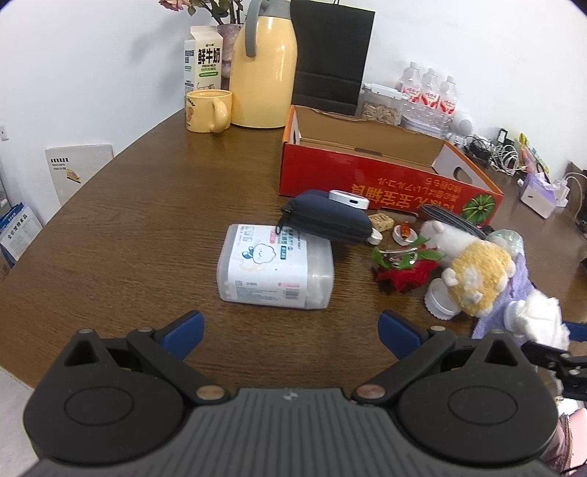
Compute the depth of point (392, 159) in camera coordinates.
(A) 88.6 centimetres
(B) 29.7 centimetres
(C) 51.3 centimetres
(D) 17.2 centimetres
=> C
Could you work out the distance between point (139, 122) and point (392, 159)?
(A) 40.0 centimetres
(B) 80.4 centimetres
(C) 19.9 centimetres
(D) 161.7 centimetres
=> B
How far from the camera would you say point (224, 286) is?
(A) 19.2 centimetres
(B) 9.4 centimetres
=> A
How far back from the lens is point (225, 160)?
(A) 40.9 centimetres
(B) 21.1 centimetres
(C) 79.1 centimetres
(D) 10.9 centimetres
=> A
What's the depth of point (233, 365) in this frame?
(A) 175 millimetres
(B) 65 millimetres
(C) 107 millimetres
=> A
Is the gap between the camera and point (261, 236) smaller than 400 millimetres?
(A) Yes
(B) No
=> A
